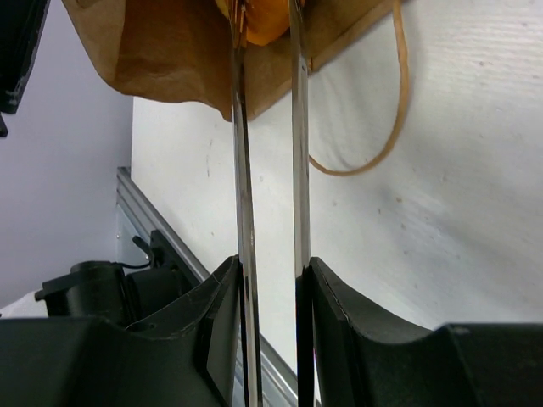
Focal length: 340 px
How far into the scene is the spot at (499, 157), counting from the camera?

It's 15.6 cm away.

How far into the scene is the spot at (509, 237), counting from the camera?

It's 15.7 cm away.

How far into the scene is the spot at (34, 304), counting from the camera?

It's 34.2 cm away.

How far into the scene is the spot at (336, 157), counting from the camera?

It's 23.2 cm away.

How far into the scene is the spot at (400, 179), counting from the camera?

It's 19.7 cm away.

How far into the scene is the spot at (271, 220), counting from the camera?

It's 29.8 cm away.

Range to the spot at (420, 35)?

Somewhere near 17.8 cm.

